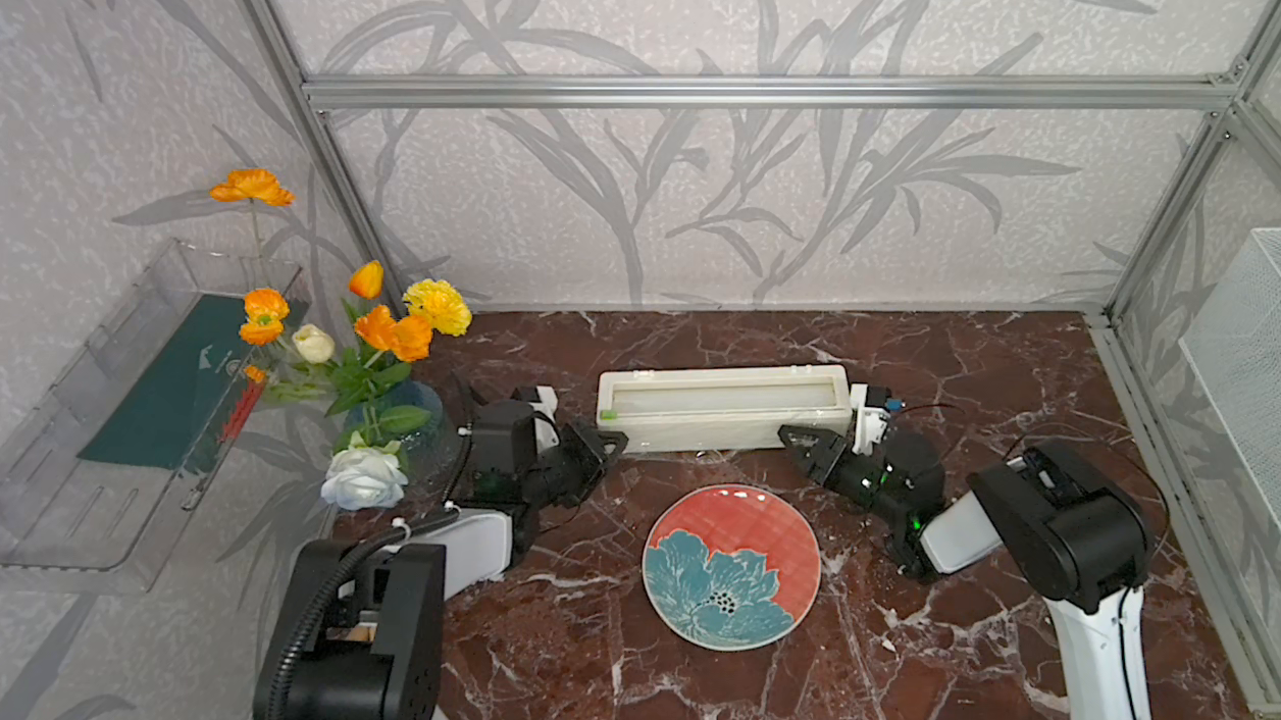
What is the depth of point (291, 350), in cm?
76.5
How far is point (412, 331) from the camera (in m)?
0.76
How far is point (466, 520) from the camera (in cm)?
65.2
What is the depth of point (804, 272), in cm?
122.3
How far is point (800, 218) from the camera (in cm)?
114.8
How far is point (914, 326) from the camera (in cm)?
121.1
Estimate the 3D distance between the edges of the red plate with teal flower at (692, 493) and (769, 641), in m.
0.21
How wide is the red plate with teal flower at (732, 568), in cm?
21.7
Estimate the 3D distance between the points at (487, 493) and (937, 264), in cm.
80.6
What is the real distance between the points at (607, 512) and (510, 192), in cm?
48.9
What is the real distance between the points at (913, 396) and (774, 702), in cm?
49.5
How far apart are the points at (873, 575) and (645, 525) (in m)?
0.30
